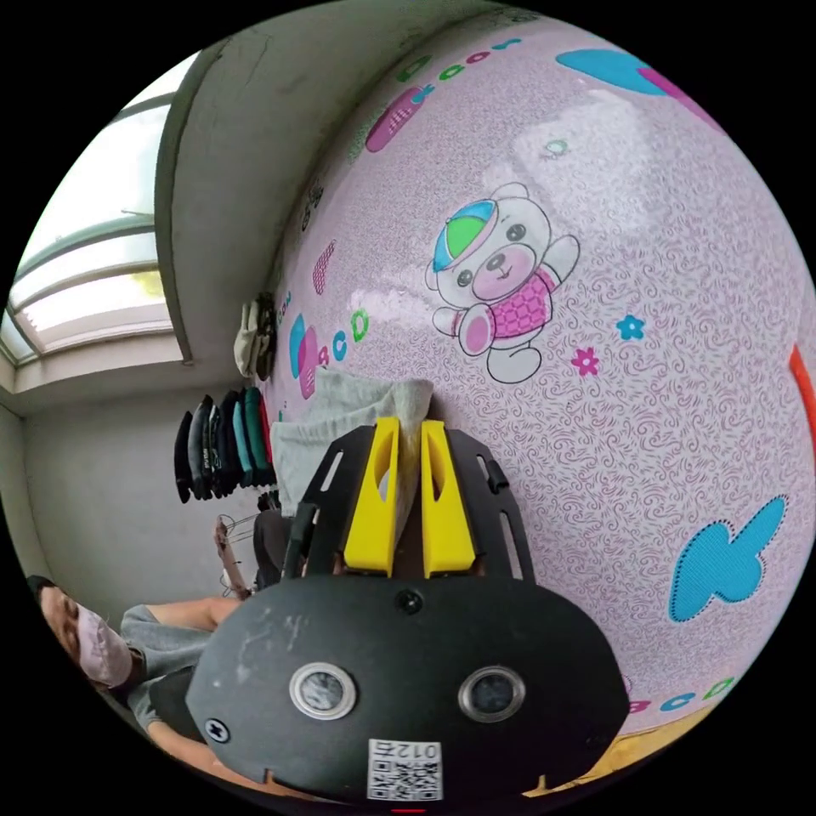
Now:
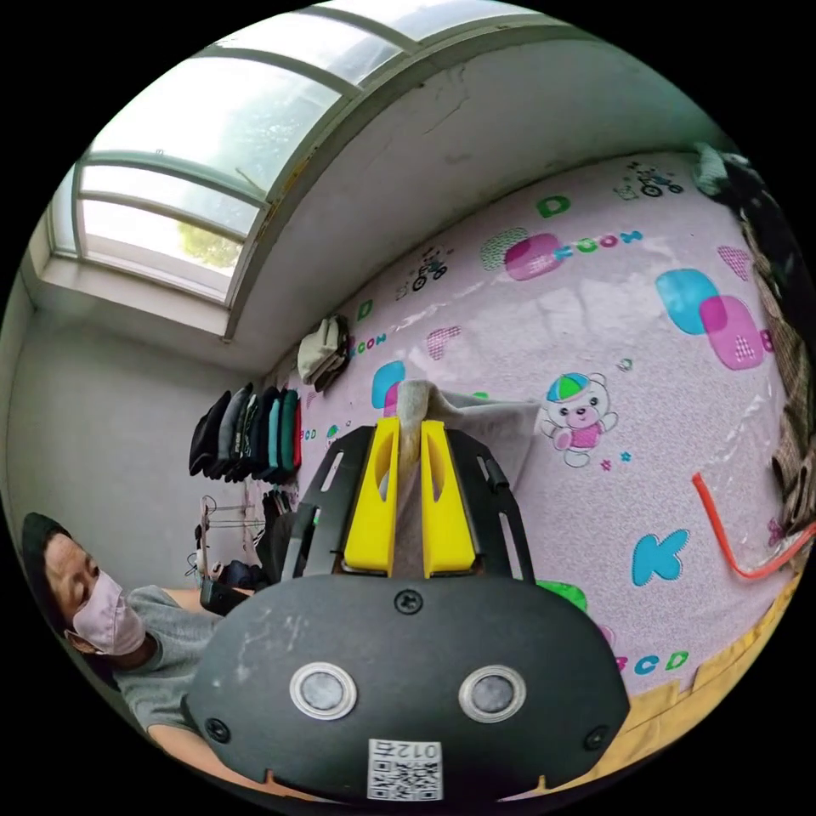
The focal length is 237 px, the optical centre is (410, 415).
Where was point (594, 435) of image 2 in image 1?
[542, 302]
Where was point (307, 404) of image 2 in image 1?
[266, 396]
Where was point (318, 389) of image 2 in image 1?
[263, 377]
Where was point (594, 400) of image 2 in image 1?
[520, 233]
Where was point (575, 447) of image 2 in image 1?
[507, 341]
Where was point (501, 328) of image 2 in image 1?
[368, 213]
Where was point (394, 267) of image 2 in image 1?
[292, 219]
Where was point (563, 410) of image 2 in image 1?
[465, 279]
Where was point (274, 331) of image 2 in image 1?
[223, 336]
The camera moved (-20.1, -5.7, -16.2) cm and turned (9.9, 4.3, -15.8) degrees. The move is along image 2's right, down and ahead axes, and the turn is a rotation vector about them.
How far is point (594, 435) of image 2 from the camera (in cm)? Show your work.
Same point in image 1: (542, 302)
Lens distortion: too large to triangulate
Depth by eye ≈ 30.7 cm
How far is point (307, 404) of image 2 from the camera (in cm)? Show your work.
Same point in image 1: (266, 396)
Lens distortion: too large to triangulate
Depth by eye ≈ 109.1 cm
